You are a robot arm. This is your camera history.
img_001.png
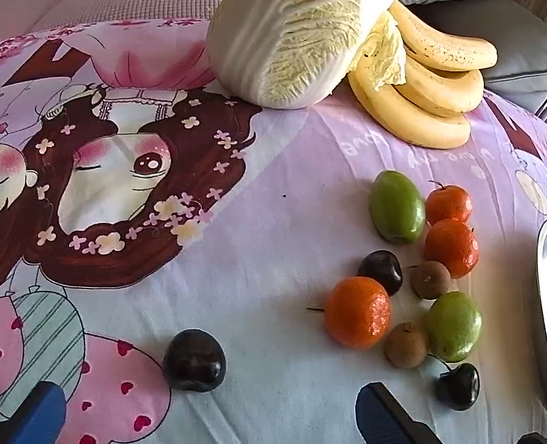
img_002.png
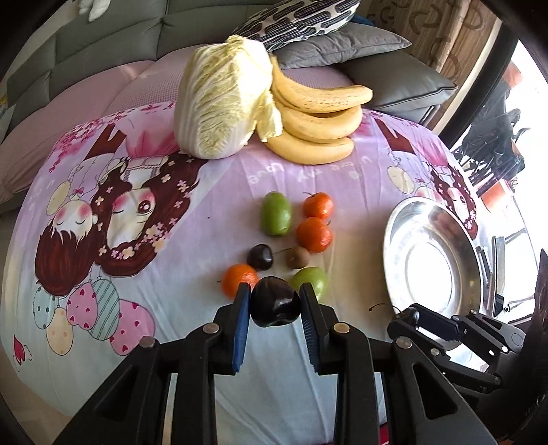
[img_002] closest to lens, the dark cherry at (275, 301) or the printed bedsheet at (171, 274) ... dark cherry
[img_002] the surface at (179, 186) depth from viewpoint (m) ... 0.252
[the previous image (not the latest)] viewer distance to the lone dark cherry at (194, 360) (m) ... 0.135
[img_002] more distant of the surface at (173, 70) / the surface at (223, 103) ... surface at (173, 70)
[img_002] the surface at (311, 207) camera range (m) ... 0.236
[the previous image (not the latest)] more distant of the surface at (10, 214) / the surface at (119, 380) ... surface at (10, 214)
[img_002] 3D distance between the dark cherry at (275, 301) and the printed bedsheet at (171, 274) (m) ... 0.149
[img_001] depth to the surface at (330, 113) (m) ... 0.286
